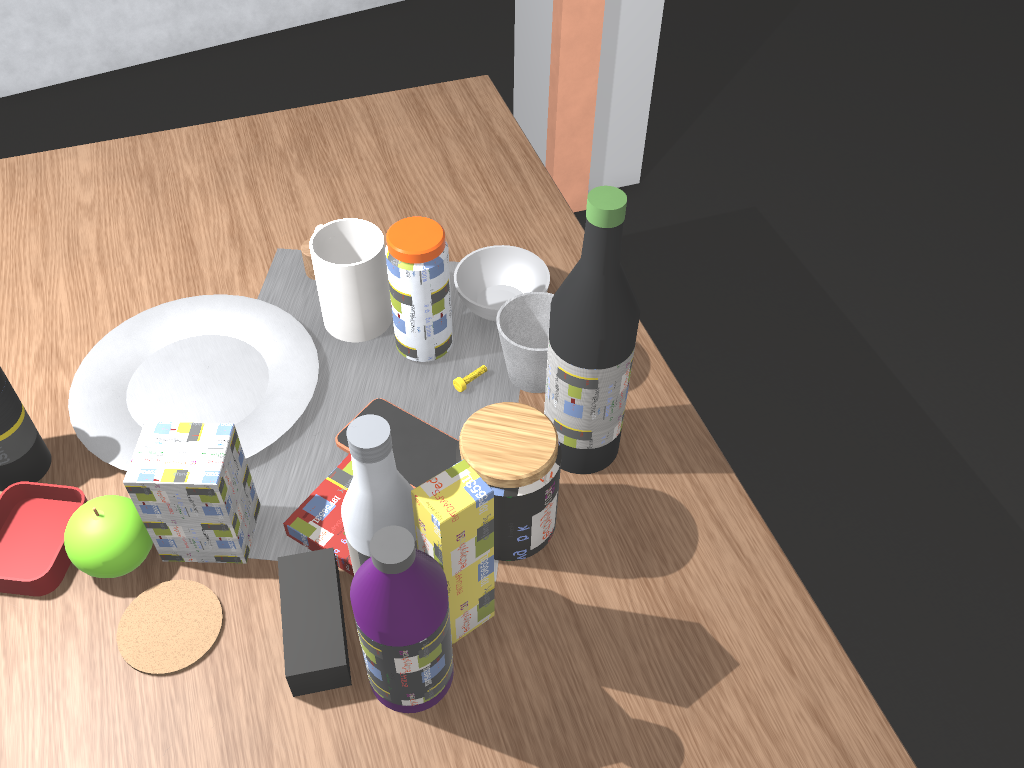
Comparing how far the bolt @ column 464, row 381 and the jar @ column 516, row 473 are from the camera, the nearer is the jar.
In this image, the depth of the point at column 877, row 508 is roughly 196.0 cm.
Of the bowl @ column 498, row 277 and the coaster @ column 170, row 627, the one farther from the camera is the bowl.
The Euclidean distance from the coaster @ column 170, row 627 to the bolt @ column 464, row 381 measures 36.4 cm.
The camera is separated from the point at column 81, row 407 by 94.6 cm.
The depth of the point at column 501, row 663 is 78.7 cm.
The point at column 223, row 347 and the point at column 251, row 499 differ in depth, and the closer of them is the point at column 251, row 499.
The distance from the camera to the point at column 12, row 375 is 99.1 cm.
